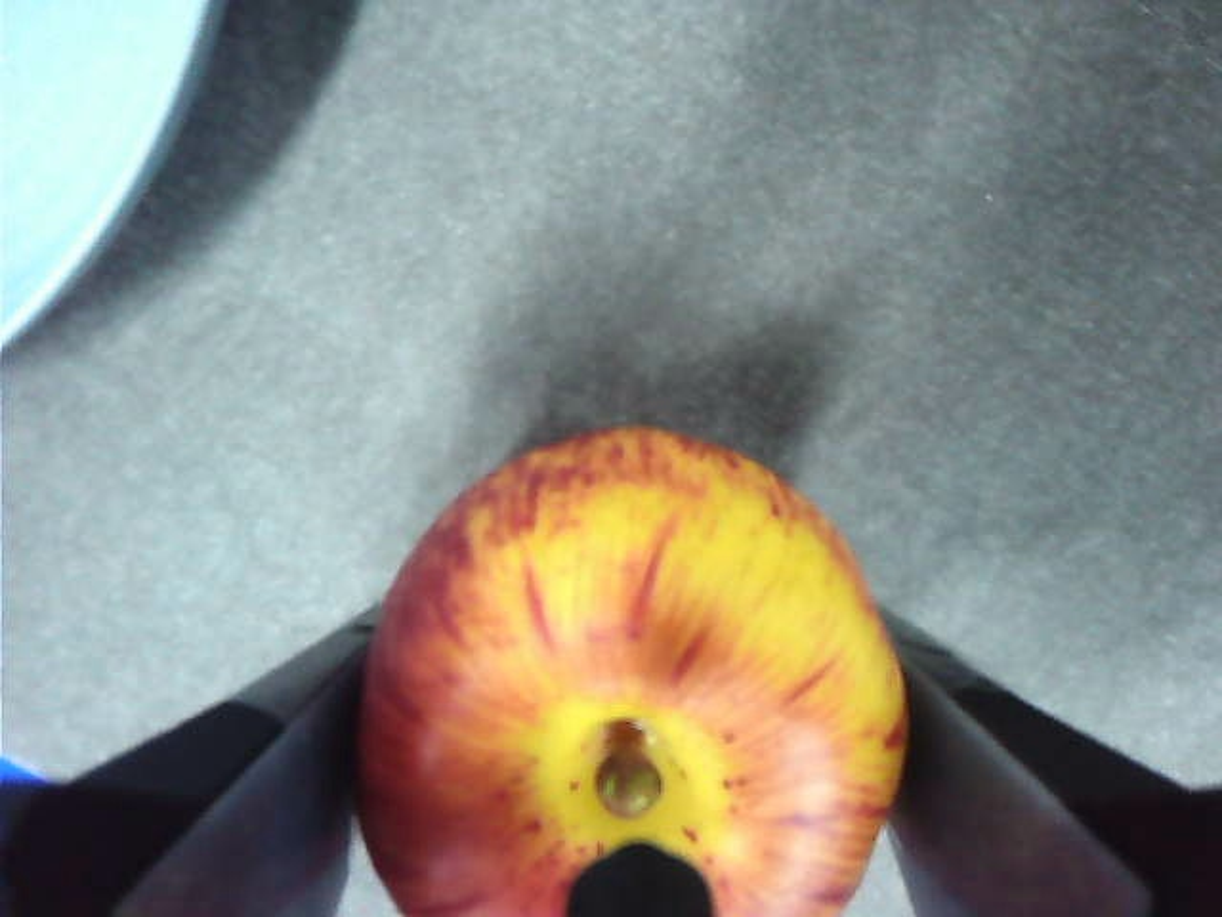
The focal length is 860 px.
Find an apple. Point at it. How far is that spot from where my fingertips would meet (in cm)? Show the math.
Where the fingertips would meet: pixel (625, 622), depth: about 13.4 cm
Apple: pixel (631, 648), depth: about 8.5 cm
Forward = object depth - fingertip depth = 8.5 - 13.4 = -4.9 cm
Right of the fingertips: about 0.1 cm
Down from the fingertips: about -0.7 cm
Straight-line distance = sqrt(forward^2 + right^2 + down^2) = sqrt((-4.9)^2 + 0.1^2 + (-0.7)^2) = 5.0 cm
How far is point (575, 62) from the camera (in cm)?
13.2
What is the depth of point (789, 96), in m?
0.134
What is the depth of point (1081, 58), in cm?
13.3
